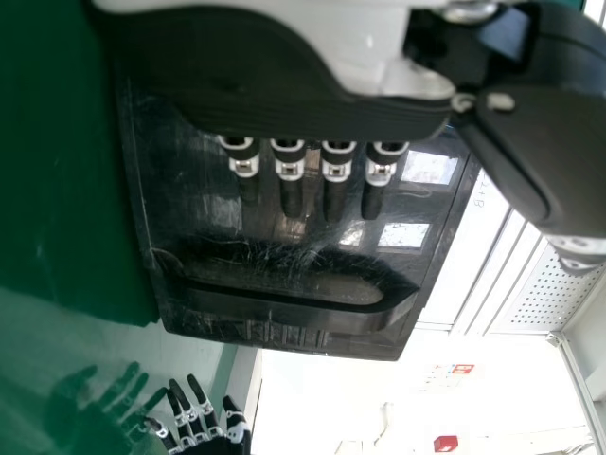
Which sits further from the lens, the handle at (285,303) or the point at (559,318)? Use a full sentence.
Ranking the point at (559,318) and the handle at (285,303) by depth, the farther comes out as the point at (559,318).
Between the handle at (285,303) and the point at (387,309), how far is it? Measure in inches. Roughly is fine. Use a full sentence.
Measured point to point, the point at (387,309) and the handle at (285,303) are 3 inches apart.
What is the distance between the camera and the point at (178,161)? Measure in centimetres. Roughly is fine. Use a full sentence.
The distance from the camera to the point at (178,161) is 24 centimetres.
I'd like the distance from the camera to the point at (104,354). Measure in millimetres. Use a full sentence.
From the viewpoint of this photo, the point at (104,354) is 254 millimetres away.
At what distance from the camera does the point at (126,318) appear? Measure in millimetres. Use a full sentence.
The estimated depth of the point at (126,318) from the camera is 287 millimetres.
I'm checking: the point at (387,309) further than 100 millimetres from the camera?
yes
